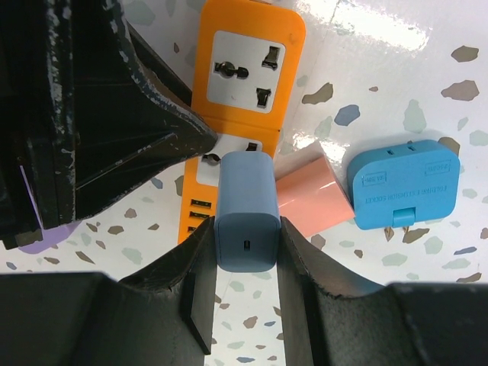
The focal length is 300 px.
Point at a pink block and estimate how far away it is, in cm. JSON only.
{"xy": [313, 200], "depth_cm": 18.5}
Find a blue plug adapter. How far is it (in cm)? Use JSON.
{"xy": [400, 184], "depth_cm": 18.8}
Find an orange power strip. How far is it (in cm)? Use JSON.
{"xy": [256, 34], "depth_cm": 13.4}
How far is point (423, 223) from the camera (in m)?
0.223
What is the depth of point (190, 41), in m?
0.166
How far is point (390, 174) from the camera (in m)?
0.185
